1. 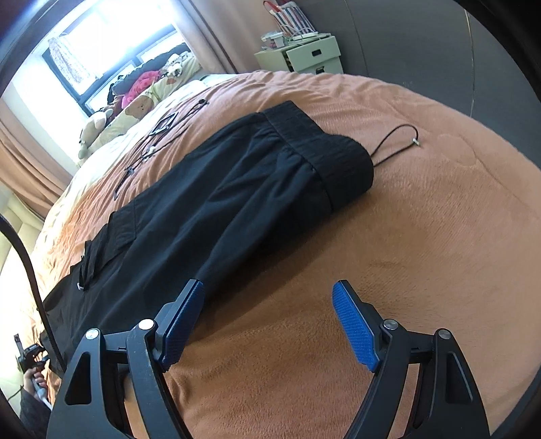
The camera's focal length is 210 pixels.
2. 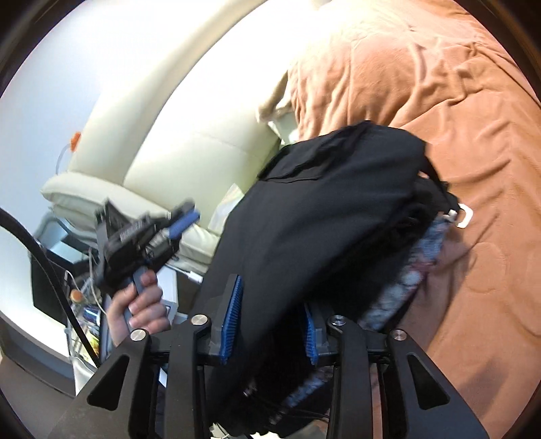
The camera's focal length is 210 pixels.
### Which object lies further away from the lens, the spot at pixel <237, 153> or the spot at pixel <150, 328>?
The spot at pixel <237, 153>.

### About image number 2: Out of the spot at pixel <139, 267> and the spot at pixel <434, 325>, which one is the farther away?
The spot at pixel <139, 267>.

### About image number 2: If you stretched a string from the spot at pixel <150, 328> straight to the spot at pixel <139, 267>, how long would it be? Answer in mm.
65 millimeters.

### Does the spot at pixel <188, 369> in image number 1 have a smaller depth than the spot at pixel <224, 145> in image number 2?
Yes.

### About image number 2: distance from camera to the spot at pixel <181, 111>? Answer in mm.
566 millimeters.

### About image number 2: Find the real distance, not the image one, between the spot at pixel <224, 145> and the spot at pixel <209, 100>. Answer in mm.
160 millimeters.

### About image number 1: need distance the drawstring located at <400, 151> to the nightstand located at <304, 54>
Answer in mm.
1251 millimeters.

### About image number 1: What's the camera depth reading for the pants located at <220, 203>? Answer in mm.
170 millimeters.

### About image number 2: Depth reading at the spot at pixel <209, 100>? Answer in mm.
576 millimeters.

